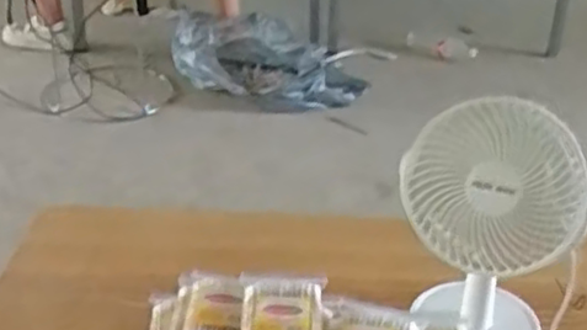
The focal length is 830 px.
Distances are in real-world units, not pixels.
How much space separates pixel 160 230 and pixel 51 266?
11.5 centimetres

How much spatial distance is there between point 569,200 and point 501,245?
0.062 meters

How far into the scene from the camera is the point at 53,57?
7.406ft

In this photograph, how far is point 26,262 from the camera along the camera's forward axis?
0.797 metres

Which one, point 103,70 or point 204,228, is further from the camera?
point 103,70

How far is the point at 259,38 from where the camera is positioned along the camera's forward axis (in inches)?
88.02

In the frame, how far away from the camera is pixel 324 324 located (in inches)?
23.77

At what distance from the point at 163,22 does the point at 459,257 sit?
209.8 centimetres

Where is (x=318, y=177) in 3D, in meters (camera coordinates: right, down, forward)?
(0.062, 0.032, 2.080)

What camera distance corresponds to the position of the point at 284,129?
6.982 ft

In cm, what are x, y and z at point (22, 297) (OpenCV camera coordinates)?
(-24.3, 11.9, 74.8)

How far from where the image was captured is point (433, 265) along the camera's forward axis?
78.9cm

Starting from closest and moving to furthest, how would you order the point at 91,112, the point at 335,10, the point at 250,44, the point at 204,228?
the point at 204,228
the point at 91,112
the point at 250,44
the point at 335,10

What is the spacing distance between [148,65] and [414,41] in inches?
32.80

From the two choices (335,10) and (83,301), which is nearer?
(83,301)

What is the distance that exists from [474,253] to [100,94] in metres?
1.656

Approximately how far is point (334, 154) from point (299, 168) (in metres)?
0.094

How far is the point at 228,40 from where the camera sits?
2.238 m

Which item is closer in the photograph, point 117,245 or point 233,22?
point 117,245

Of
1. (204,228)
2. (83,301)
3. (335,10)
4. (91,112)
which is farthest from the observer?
(335,10)

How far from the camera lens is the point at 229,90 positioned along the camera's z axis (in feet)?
7.147

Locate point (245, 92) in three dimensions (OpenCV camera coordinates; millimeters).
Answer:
(-124, -186, 2147)

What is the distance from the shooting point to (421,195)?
2.136ft
